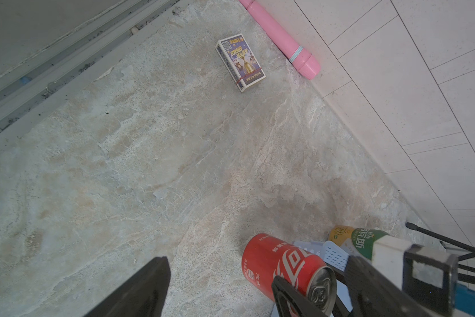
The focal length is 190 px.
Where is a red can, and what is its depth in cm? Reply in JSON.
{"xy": [271, 258], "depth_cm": 24.0}
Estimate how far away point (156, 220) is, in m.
0.246
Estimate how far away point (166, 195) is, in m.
0.258
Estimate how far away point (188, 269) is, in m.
0.255
